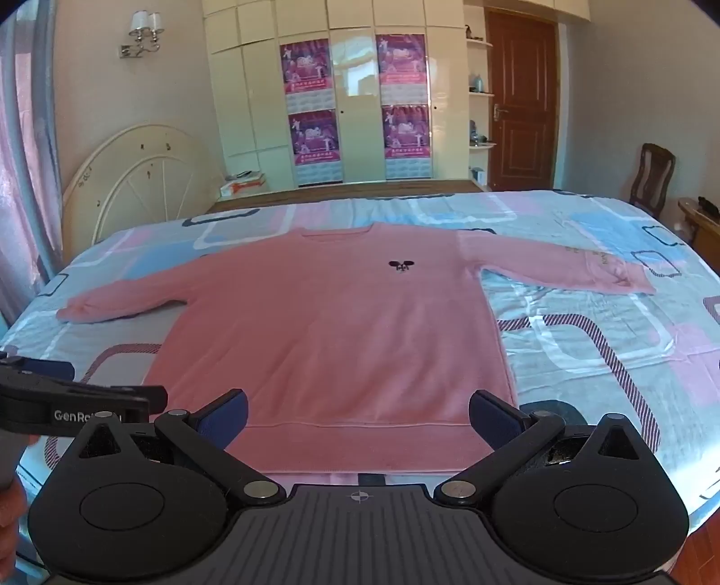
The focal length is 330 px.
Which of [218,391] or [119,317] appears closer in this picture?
[218,391]

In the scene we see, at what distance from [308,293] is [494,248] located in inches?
14.37

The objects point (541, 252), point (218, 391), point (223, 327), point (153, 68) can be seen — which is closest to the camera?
point (218, 391)

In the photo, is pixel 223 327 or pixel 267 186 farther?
pixel 267 186

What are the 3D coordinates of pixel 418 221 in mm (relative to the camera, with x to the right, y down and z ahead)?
(131, -202, 731)

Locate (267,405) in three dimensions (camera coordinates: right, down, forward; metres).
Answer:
(-0.104, 0.106, 0.355)

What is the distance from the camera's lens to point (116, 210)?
119.2cm

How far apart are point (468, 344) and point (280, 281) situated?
1.093 feet

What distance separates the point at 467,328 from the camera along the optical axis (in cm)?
43.6

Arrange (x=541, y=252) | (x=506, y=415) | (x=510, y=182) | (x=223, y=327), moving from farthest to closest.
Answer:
(x=510, y=182)
(x=541, y=252)
(x=223, y=327)
(x=506, y=415)

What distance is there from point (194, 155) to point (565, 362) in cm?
239.5

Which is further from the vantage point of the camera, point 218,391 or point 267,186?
point 267,186

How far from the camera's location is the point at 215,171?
230.7cm

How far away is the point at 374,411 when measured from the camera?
1.117ft

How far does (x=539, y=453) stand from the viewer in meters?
0.067

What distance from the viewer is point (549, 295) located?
1.570ft

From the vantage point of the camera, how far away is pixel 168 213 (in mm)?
1646

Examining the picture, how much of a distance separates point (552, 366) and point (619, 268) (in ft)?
1.048

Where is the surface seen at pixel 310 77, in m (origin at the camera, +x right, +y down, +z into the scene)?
(-0.398, -1.839, 2.159)

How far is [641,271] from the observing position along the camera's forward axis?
488 millimetres

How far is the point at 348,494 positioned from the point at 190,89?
2.669 m

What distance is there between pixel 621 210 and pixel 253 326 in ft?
3.270

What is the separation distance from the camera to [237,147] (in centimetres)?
247.2
